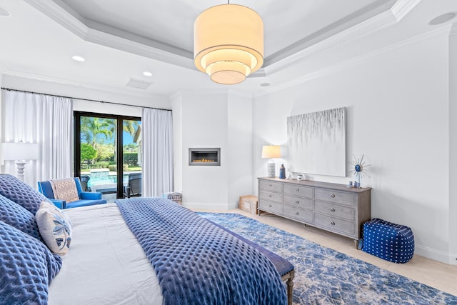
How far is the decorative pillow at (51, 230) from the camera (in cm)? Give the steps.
Endpoints: (41, 202), (67, 252)
Real size ~ 35.0 cm
Apparent size = sqrt((67 - 41)**2 + (252 - 202)**2) = 56 px
Focal length ~ 220 px
Depth = focal length * real size / apparent size = 220 * 35.0 / 56 = 137.5 cm
